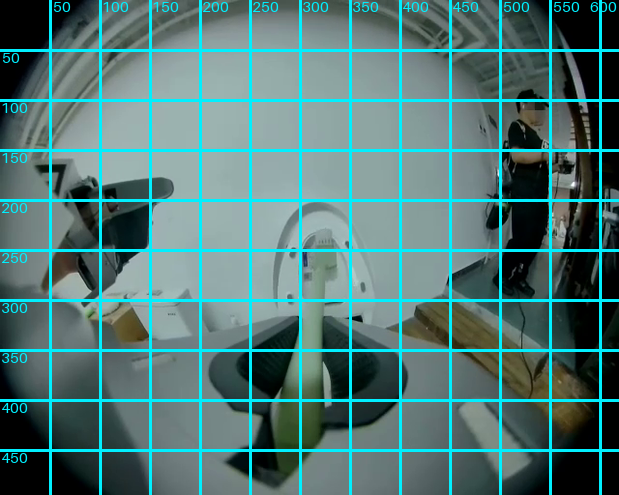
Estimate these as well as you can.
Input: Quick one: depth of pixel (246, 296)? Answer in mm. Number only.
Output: 683
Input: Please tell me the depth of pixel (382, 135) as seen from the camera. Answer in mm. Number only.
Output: 623
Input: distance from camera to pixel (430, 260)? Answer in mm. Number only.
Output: 844
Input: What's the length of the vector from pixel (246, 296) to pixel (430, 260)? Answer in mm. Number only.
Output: 1180
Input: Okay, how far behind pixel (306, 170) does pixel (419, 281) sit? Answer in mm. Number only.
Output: 256
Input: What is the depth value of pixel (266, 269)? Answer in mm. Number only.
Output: 670
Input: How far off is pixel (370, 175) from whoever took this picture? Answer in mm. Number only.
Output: 659
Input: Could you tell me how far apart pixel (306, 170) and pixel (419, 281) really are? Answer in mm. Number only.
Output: 1003
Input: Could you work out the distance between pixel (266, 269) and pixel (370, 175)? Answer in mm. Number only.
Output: 690
